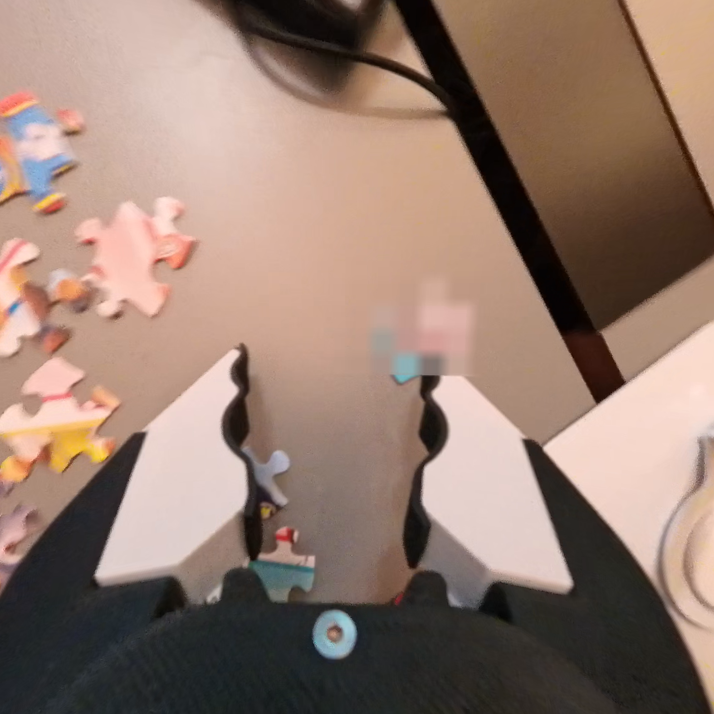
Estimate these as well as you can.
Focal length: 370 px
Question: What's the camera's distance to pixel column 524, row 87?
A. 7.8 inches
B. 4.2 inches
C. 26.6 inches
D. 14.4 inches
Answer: A

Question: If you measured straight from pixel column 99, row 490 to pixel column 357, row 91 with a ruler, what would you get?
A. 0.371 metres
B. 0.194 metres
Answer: B

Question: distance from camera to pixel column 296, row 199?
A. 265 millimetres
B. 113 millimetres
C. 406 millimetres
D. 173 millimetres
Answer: D

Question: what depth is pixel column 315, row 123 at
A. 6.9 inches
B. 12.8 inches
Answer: A

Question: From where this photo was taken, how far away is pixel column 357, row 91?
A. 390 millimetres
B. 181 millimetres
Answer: B

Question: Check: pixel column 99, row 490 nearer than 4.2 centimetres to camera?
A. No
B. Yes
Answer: A

